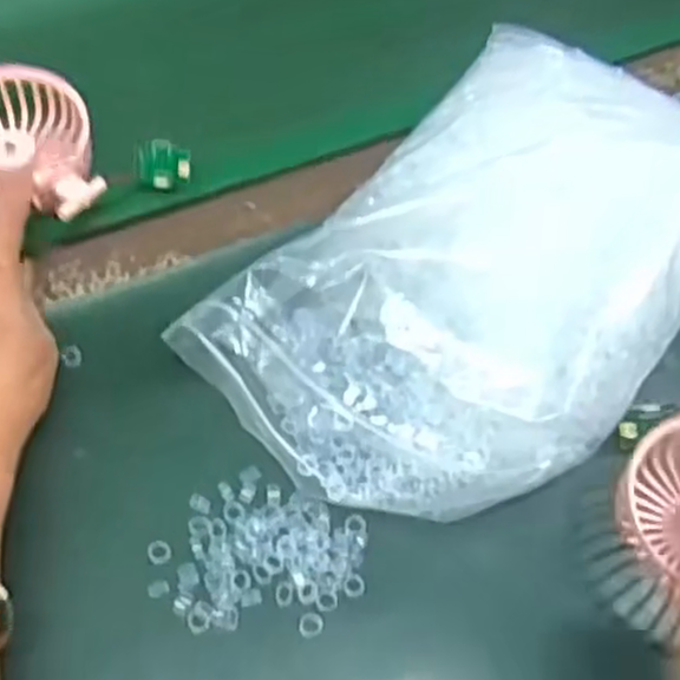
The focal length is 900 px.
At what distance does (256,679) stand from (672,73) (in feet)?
1.510

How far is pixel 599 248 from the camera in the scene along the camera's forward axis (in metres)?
0.434

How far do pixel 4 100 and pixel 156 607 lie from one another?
0.307 m

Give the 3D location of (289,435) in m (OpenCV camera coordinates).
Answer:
(-0.024, 0.045, 0.415)

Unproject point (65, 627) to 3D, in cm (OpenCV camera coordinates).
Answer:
(-11.2, 11.8, 35.9)

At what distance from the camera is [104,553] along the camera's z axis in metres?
0.379

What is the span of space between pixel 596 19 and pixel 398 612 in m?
0.411

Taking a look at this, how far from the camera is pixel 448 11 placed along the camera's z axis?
1.911ft

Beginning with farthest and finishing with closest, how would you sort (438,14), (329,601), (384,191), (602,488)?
(438,14)
(384,191)
(602,488)
(329,601)

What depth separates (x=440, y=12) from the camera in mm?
584

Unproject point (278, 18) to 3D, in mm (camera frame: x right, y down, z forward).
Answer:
(-42, -216, 611)

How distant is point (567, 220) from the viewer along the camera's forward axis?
1.444ft

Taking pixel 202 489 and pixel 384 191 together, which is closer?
pixel 202 489

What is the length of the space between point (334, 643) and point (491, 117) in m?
0.275

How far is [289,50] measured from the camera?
60.5cm

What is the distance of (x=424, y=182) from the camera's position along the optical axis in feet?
1.507

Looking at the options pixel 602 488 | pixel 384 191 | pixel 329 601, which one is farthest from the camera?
pixel 384 191

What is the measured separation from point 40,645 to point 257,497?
0.109m

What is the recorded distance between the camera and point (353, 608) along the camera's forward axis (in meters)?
0.381

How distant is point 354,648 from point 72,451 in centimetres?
15.5

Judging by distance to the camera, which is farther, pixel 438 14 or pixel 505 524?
pixel 438 14

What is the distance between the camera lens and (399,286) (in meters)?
0.451

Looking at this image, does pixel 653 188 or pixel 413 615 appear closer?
pixel 413 615
